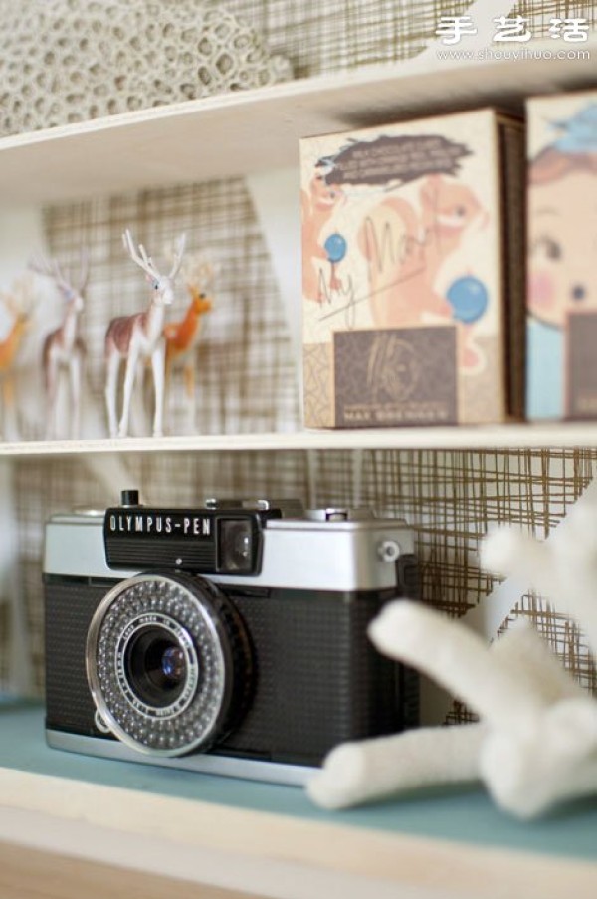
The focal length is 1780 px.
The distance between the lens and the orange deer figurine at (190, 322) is 56.4 cm.
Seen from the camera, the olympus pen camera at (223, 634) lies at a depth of 48.9 cm.
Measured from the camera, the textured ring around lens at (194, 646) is 49.4 cm away.
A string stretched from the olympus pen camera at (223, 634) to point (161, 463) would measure 12.9 cm.
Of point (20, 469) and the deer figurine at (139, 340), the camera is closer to the deer figurine at (139, 340).
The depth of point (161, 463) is 60.7 cm.
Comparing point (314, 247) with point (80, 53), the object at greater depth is point (80, 53).
